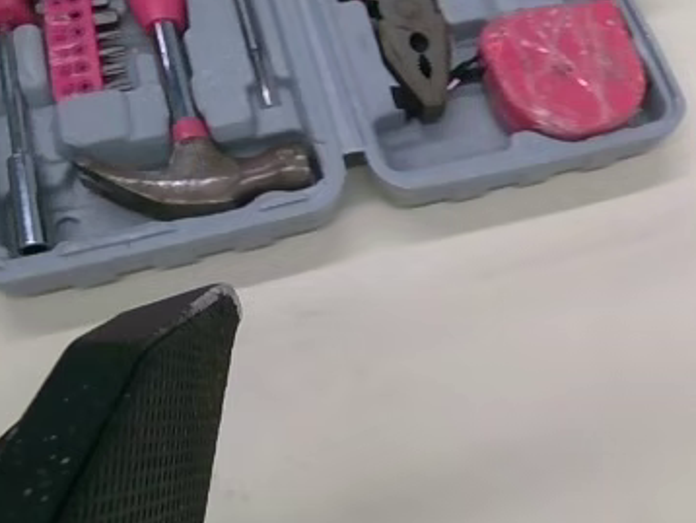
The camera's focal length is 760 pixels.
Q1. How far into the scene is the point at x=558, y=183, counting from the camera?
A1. about 26.9 centimeters

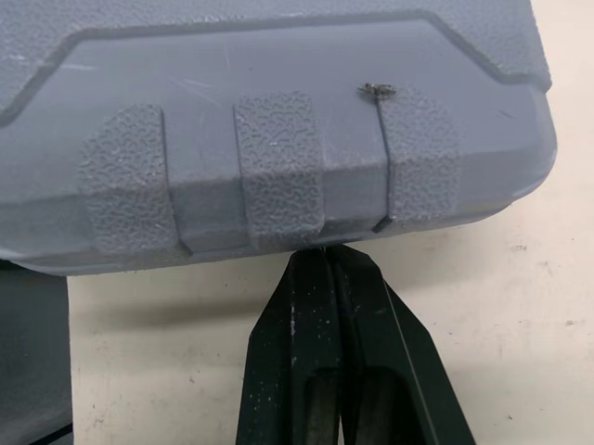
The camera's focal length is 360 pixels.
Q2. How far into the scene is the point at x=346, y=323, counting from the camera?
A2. about 6.5 centimeters

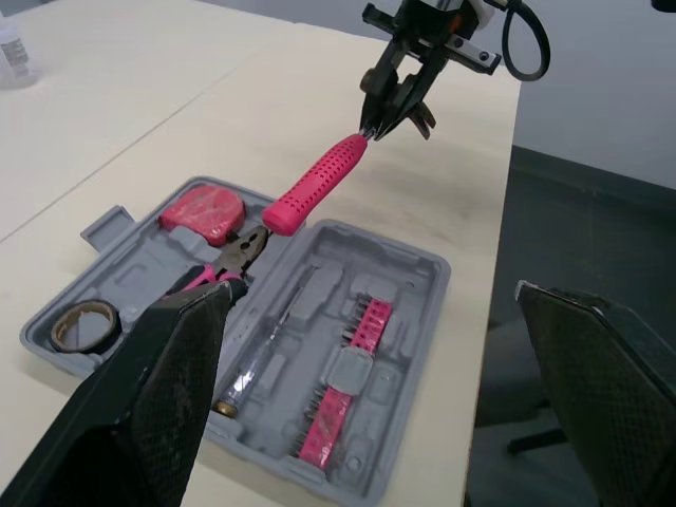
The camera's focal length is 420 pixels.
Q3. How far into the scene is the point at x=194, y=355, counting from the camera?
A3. about 7.6 centimeters

